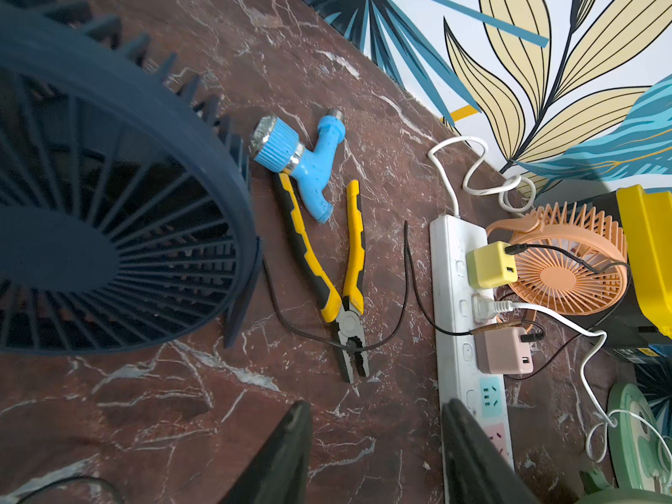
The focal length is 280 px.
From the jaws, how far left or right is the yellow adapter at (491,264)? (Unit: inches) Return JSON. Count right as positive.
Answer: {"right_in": 4.9}
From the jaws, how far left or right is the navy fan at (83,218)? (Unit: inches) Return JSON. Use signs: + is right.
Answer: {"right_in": -3.9}
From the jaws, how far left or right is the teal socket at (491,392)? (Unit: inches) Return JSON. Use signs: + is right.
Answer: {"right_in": 4.9}
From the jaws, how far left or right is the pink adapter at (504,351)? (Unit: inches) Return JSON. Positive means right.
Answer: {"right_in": 5.0}
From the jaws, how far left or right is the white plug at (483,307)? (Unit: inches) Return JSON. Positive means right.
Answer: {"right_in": 4.6}
